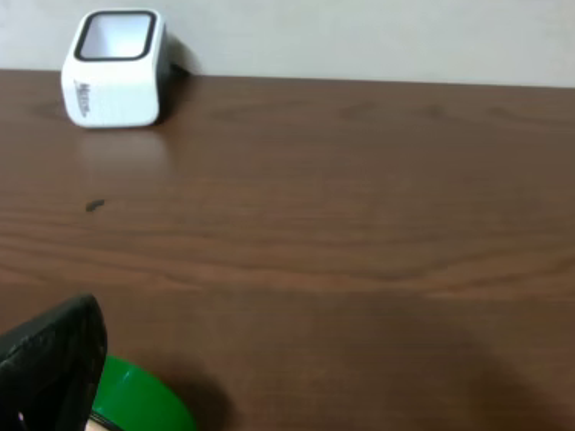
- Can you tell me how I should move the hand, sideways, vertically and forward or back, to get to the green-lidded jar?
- For the tool tip to get to the green-lidded jar, move it 3.2 in left, 3.8 in down and 2.4 in forward.
